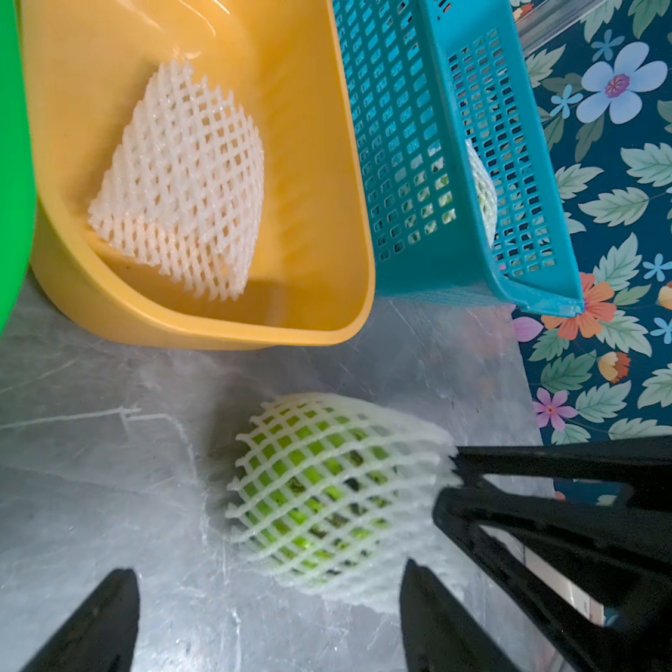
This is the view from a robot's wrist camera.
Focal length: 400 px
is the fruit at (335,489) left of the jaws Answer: nope
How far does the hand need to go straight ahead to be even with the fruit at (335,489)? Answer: 2.5 in
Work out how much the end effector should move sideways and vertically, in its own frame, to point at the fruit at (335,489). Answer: 0.9 in right and 1.2 in down
